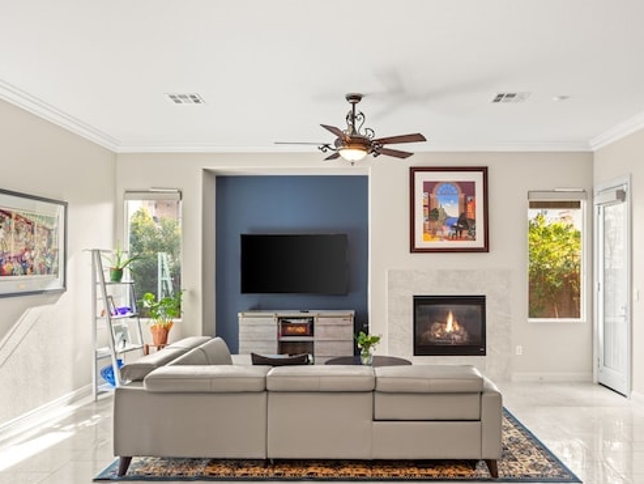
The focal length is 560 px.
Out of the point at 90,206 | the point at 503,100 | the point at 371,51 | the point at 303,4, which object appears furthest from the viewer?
the point at 90,206

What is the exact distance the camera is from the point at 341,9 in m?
3.28

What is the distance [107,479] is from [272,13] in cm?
309

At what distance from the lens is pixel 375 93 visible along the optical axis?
484 centimetres

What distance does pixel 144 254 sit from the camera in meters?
7.15

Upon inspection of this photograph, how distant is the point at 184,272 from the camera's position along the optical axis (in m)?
7.07

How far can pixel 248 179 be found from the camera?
774 cm

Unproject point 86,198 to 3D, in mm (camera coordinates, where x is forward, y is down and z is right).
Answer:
(6328, -478, -2581)

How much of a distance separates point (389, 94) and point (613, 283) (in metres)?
3.47

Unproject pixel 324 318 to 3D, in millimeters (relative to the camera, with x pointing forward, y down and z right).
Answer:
(7180, 983, 37)

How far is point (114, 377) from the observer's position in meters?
6.09

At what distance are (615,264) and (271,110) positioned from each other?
13.5 ft

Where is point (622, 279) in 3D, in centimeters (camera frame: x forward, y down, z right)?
(593, 40, 327)

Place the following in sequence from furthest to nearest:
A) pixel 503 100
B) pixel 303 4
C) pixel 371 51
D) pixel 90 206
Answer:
pixel 90 206, pixel 503 100, pixel 371 51, pixel 303 4

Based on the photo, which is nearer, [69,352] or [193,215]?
[69,352]

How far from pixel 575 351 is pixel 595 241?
1367mm

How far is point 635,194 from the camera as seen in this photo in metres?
5.72

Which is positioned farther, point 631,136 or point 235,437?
point 631,136

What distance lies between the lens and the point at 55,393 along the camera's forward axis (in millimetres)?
5514

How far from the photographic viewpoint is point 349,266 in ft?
25.1

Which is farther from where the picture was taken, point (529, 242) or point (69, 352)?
point (529, 242)

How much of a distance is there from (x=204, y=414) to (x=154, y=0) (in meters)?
2.52

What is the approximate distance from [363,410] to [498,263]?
3836mm
